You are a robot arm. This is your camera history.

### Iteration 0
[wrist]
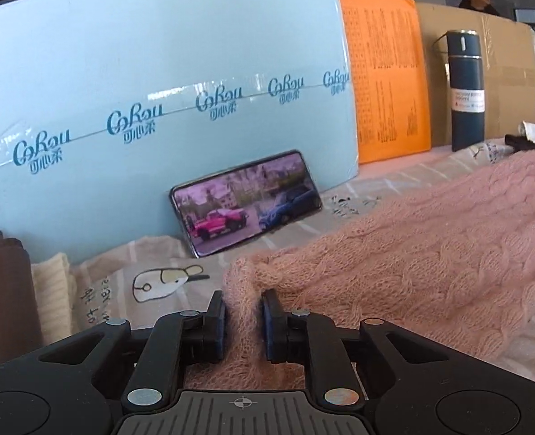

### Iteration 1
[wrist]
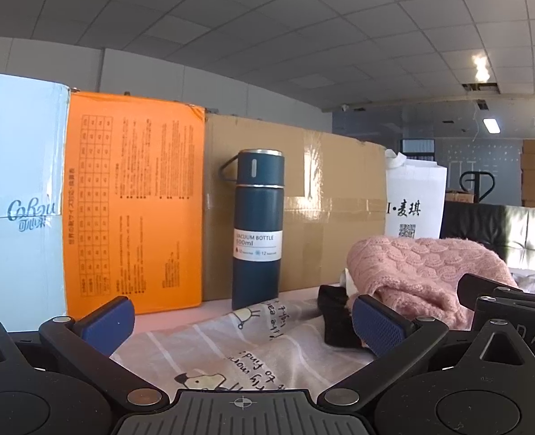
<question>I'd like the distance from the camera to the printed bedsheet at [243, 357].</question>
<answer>~272 mm</answer>
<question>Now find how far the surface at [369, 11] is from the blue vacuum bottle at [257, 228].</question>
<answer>~3155 mm</answer>
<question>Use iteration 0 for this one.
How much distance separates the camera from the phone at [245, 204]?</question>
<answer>~342 mm</answer>
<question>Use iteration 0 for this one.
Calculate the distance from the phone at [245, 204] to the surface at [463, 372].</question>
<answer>~291 mm</answer>
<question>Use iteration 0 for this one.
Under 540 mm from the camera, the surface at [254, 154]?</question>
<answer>yep</answer>
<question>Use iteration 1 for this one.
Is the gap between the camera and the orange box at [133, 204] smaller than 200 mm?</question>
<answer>nope</answer>
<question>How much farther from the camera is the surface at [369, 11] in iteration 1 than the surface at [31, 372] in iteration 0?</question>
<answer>2625 mm</answer>
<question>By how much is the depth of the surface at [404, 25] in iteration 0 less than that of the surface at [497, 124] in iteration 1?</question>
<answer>4553 mm</answer>
